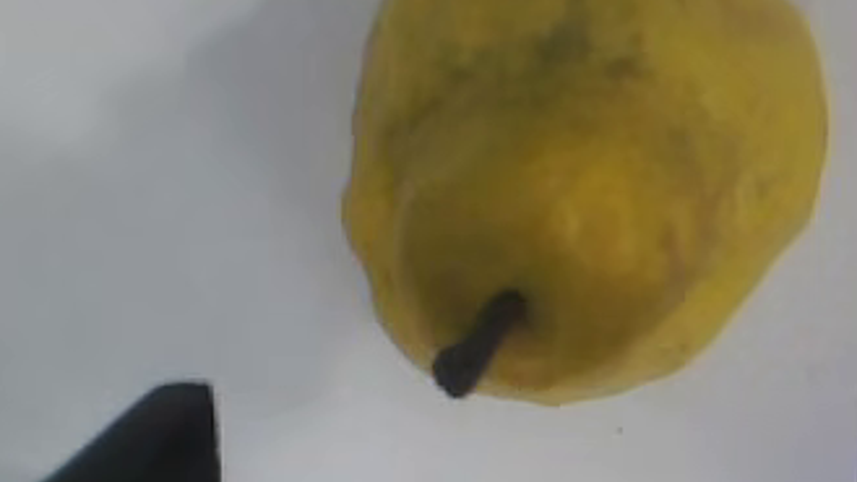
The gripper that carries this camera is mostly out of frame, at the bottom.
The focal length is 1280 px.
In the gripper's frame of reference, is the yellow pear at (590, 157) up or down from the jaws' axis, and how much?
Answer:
It's 2.2 cm up.
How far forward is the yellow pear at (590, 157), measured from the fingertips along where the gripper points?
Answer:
Still 2.6 cm.
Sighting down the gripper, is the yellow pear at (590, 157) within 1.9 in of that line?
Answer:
yep
